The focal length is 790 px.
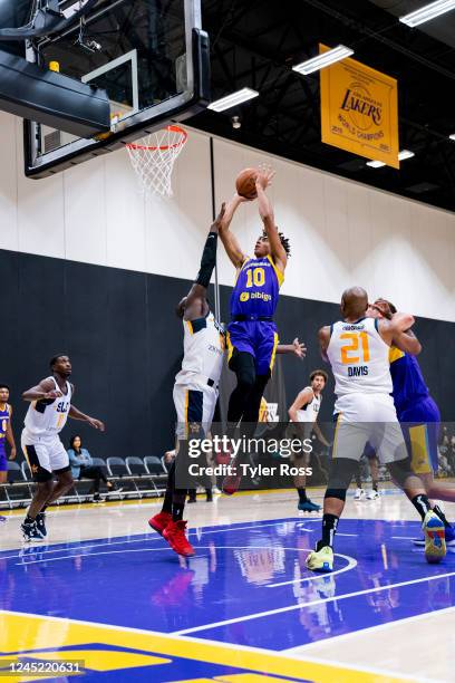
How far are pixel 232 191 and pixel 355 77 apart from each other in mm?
7316

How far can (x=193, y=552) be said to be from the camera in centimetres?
701

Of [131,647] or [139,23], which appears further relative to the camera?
[139,23]

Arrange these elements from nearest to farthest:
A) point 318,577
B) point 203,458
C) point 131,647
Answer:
point 131,647 → point 318,577 → point 203,458

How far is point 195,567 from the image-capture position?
6.38 metres

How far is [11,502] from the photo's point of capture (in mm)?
14516

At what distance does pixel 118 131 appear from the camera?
314 inches

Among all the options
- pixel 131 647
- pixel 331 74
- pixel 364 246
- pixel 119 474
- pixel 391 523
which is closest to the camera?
pixel 131 647

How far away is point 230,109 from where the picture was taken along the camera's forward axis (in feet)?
65.6

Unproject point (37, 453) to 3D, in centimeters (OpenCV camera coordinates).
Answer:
(-216, 127, 894)

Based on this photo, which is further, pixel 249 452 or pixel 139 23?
pixel 249 452

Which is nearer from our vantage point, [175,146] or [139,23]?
[139,23]

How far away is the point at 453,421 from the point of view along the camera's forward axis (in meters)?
26.2

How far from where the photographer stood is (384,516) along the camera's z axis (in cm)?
1025

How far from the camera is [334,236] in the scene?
2297 centimetres

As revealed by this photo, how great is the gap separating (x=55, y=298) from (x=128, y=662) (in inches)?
548

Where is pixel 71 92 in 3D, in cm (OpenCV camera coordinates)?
(-153, -246, 774)

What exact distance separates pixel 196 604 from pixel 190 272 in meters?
14.9

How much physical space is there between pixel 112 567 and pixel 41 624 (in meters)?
2.18

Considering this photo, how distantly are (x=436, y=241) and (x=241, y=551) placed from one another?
21.2 m

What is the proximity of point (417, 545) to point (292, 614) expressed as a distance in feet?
10.3

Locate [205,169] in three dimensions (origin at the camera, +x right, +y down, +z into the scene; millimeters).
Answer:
(-554, -4389, 20016)

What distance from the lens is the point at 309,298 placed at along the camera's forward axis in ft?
72.5
